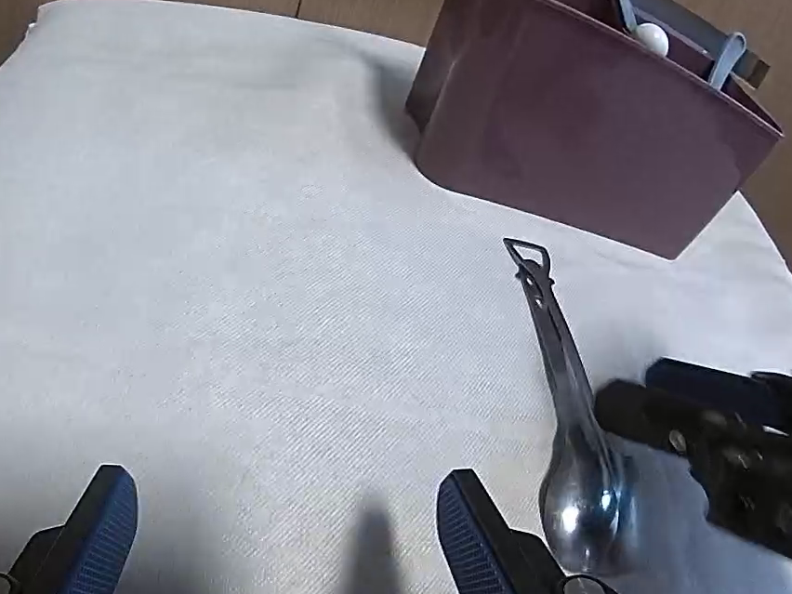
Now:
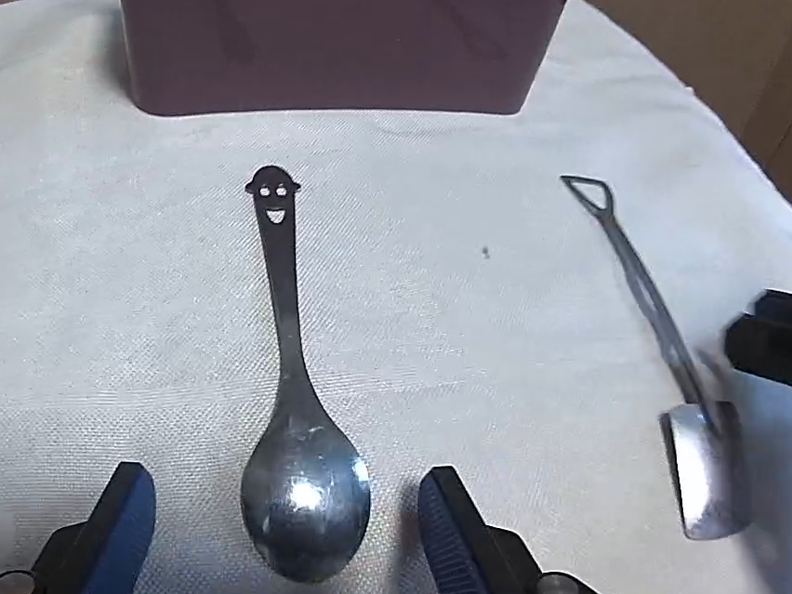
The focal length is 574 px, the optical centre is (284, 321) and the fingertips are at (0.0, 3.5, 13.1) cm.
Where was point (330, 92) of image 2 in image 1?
[566, 210]
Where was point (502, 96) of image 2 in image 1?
[671, 246]
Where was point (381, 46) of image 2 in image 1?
[614, 188]
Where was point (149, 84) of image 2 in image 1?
[443, 157]
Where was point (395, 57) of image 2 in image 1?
[618, 198]
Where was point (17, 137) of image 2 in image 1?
[319, 159]
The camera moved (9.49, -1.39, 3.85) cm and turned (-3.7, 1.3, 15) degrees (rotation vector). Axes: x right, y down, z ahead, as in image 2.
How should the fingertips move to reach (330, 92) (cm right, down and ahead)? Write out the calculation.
In image 1: (566, 210)
Lens distortion: too large to triangulate
Estimated depth: about 21.7 cm
Right of the camera: about 1.9 cm
Down from the camera: about -9.2 cm
Offset = (right, down, depth) - fingertips = (1.9, -9.2, 21.7) - (0.0, 3.5, 13.1) = (1.9, -12.7, 8.6) cm
Is that point where the fingertips would close? no
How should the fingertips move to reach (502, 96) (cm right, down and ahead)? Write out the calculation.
In image 1: (671, 246)
Lens distortion: too large to triangulate
Estimated depth: about 22.8 cm
Right of the camera: about 9.7 cm
Down from the camera: about -10.0 cm
Offset = (right, down, depth) - fingertips = (9.7, -10.0, 22.8) - (0.0, 3.5, 13.1) = (9.7, -13.5, 9.7) cm
Is that point where the fingertips would close? no
